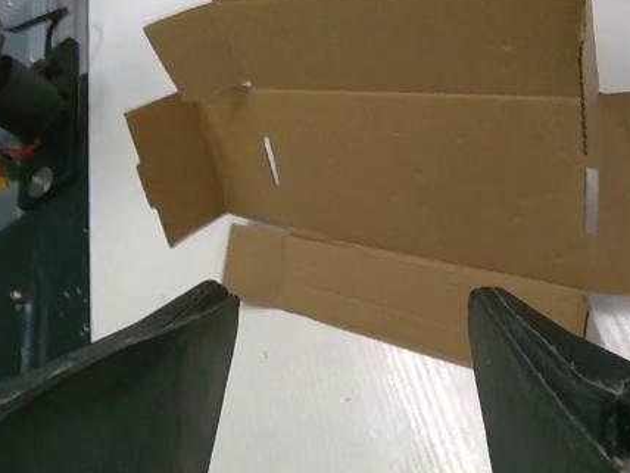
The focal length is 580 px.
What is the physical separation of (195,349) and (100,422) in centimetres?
4.1

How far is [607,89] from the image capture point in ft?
0.961

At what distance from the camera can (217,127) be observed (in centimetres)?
34.0

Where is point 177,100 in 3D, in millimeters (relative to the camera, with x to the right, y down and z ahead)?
(-78, -77, 332)

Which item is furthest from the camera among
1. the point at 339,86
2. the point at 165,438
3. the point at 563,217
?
the point at 339,86

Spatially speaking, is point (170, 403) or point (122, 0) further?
point (122, 0)

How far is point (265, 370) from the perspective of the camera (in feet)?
1.128

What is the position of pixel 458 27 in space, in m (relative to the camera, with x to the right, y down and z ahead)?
(0.054, -0.079, 0.212)

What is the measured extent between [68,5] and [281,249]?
490 mm

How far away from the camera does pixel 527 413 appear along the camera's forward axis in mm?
97

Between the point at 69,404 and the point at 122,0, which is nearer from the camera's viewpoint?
the point at 69,404

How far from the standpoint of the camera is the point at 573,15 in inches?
7.32

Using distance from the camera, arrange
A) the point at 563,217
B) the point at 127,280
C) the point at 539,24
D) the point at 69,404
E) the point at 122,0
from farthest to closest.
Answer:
the point at 122,0 > the point at 127,280 > the point at 563,217 > the point at 539,24 > the point at 69,404

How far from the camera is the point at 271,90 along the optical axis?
11.76 inches

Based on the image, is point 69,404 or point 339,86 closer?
point 69,404

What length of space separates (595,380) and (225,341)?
88 mm

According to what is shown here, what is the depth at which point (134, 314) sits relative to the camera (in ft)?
1.387

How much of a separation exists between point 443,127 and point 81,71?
1.542 feet

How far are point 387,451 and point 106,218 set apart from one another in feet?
1.015

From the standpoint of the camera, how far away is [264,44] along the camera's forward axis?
27.8 cm

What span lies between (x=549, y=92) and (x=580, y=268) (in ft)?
0.281

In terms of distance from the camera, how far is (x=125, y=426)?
84 millimetres

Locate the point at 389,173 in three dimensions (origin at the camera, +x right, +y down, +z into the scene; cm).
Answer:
(3.7, -3.1, 28.1)
